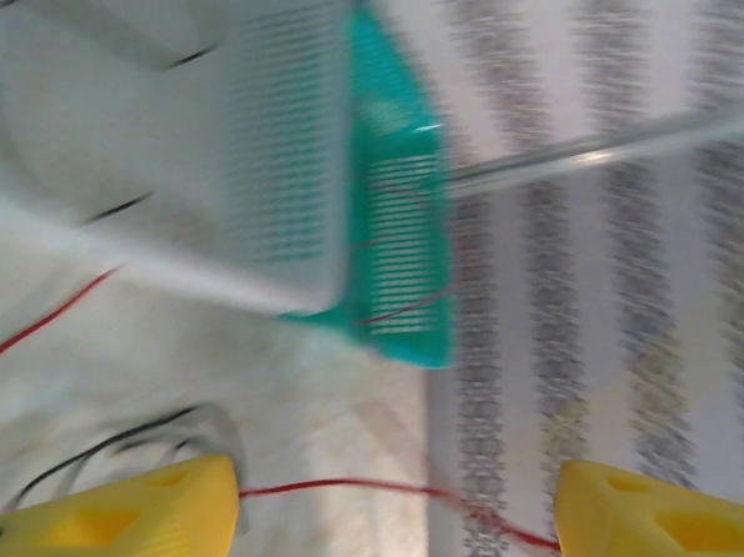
Along the gripper's pointing direction, how far is the fingertip plane from the white basket at 229,140?
Answer: 15.1 in
Identify whether the white basket at 229,140 is left or right of the gripper in the image.
Answer: left
Estimate the vertical offset, in the gripper's frame, from the end-effector axis to the white basket at 229,140.
Answer: up 0.5 in
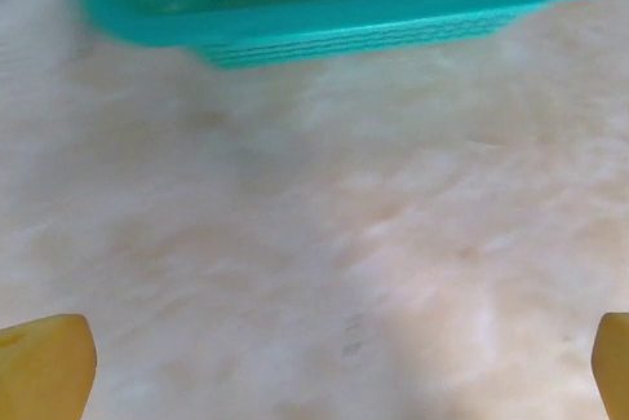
Along the gripper's pointing direction, how far is the fingertip plane from the white basket at 0,20?
Answer: 5.5 in
Identify whether the white basket at 0,20 is left or right of the gripper in the image.
Answer: left
Estimate the vertical offset, in the gripper's frame, from the end-effector axis to the white basket at 0,20.
Answer: up 1.2 in
